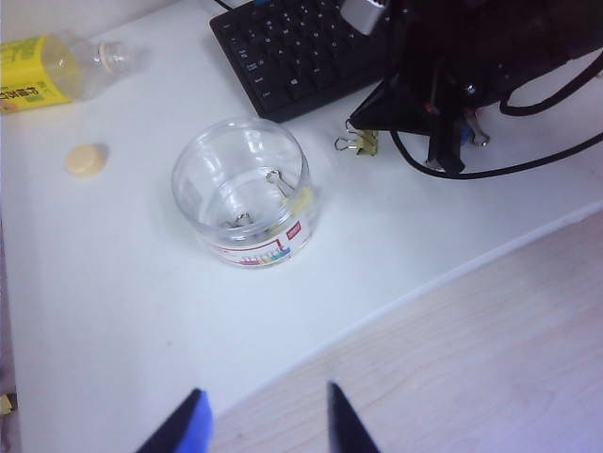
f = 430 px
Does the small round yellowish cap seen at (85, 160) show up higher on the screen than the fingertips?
Yes.
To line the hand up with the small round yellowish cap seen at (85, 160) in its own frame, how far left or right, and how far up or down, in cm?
Left: 20.6 cm, down: 6.3 cm.
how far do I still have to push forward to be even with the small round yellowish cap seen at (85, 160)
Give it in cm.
32.1 cm.
